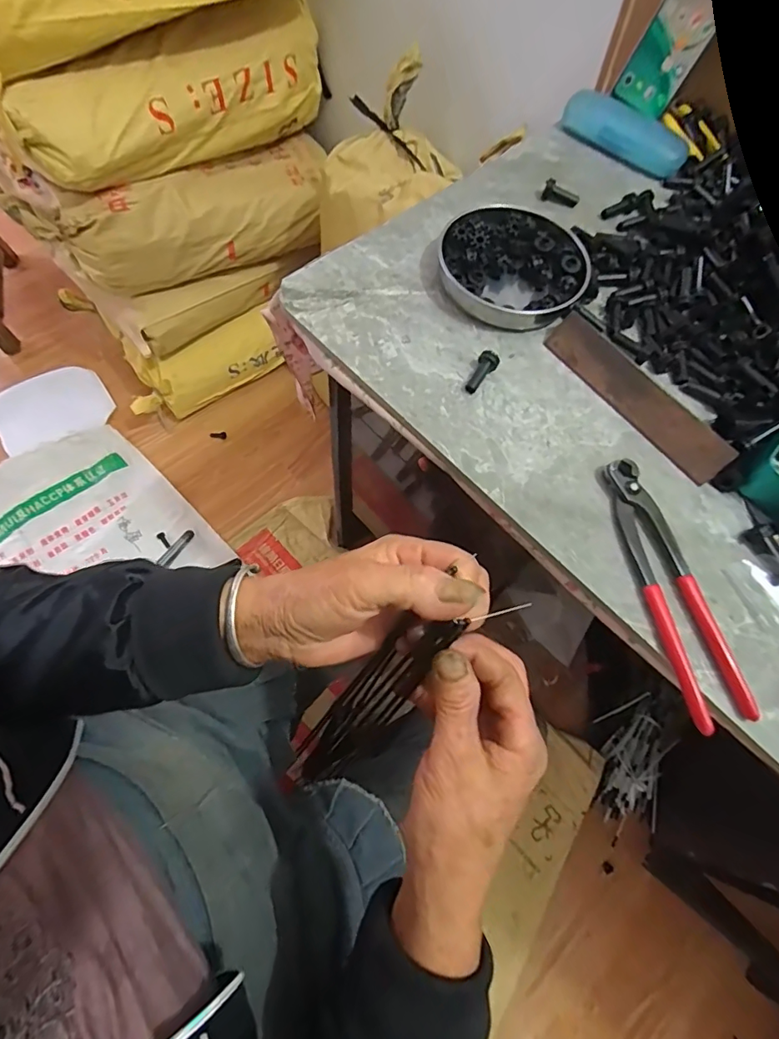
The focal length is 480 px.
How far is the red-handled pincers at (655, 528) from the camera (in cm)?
34.9
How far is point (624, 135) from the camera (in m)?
0.536
